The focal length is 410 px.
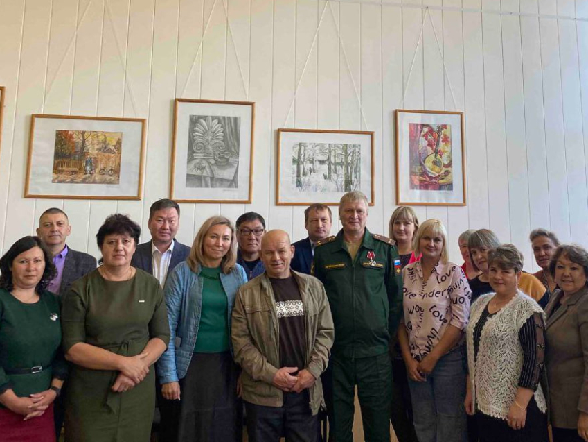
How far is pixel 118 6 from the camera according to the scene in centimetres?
340

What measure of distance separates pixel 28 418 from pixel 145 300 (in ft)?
2.06

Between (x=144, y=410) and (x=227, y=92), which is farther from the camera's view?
(x=227, y=92)

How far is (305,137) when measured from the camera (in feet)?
11.2

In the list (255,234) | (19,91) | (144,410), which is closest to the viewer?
(144,410)

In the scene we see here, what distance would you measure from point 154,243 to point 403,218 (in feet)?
4.89

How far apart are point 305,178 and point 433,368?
6.11ft

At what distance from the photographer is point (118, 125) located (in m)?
3.28

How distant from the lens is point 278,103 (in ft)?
11.3

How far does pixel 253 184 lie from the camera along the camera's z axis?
334 centimetres

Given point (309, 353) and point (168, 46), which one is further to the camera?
point (168, 46)

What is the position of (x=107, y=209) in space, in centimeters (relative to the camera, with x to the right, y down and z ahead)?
(-146, -9, 320)

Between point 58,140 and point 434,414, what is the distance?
3235 mm

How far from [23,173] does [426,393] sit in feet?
10.6

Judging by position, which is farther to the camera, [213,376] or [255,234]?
[255,234]

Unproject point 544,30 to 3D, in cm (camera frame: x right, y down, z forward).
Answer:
(234, -178, 381)

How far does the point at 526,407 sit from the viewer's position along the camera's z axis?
63.8 inches

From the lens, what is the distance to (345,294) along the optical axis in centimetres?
201

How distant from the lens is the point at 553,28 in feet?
12.5

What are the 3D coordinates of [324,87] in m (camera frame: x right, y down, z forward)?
(0.26, -1.14, 3.50)

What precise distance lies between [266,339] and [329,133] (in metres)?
2.10

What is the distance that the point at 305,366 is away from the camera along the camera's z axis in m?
1.83

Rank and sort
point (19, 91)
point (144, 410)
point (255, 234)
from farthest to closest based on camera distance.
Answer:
point (19, 91), point (255, 234), point (144, 410)
